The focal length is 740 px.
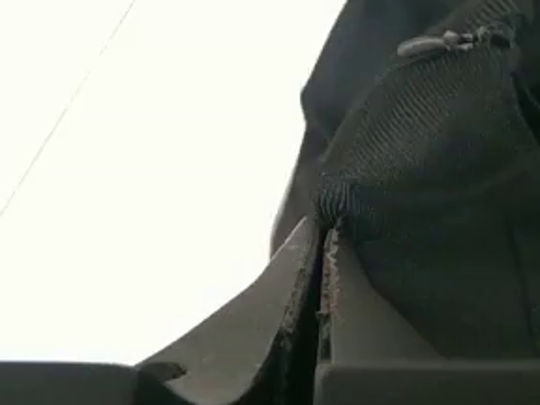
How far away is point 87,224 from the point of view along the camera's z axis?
50.4cm

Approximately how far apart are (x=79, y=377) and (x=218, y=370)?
1.72 inches

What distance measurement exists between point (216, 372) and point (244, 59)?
386 mm

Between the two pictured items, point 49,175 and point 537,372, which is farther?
point 49,175

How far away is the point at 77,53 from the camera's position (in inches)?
20.02

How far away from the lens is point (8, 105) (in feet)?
1.76

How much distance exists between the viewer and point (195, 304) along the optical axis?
1.513 feet

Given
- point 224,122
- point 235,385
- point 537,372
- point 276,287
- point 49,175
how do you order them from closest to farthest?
point 537,372 < point 235,385 < point 276,287 < point 224,122 < point 49,175

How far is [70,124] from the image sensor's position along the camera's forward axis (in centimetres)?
51.4

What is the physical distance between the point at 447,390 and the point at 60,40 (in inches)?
20.37

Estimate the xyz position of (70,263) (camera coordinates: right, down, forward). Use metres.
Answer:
(-0.131, 0.039, 0.510)

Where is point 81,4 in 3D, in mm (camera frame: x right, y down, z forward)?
(-127, -134, 506)

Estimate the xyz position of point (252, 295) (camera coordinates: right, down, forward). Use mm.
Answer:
(-2, 13, 104)

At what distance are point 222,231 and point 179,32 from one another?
13.1 centimetres

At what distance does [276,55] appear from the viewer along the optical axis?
1.439 ft

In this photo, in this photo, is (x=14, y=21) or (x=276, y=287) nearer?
(x=276, y=287)

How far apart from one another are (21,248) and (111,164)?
9.4 centimetres

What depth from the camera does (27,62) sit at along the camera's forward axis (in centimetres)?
52.9

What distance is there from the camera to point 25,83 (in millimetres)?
529

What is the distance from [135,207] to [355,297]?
15.55 inches

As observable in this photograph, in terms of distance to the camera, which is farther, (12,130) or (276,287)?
(12,130)

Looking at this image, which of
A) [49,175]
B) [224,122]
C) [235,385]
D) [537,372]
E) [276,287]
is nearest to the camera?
[537,372]

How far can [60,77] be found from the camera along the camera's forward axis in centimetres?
51.5
